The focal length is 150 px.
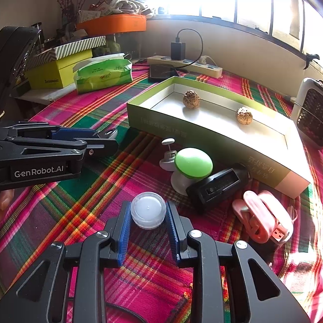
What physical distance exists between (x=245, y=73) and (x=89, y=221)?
0.654m

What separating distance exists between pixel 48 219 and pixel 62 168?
0.074m

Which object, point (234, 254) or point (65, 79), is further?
point (65, 79)

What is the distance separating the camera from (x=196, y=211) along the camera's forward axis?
12.7 cm

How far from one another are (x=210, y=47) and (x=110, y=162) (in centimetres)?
59.1

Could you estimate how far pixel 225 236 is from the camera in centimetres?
11.1

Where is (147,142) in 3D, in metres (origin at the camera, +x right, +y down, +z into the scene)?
(-0.016, -0.023, 0.183)

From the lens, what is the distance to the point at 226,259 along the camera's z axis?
0.212 feet

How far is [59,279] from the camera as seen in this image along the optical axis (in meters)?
0.040

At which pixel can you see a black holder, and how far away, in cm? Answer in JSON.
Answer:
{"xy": [219, 187], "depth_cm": 12.1}

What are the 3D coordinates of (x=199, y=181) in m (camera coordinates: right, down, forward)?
(0.032, 0.017, 0.126)

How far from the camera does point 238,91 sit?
1.125 ft

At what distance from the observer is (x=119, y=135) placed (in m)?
0.193

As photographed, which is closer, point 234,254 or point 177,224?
point 234,254

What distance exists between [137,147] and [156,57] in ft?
1.491

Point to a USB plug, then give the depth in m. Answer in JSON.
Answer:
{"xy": [263, 219], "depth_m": 0.099}

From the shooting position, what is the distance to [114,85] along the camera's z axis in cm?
30.8

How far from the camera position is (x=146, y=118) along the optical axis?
17.9cm

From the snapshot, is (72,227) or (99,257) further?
(72,227)

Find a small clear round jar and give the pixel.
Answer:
(148, 210)
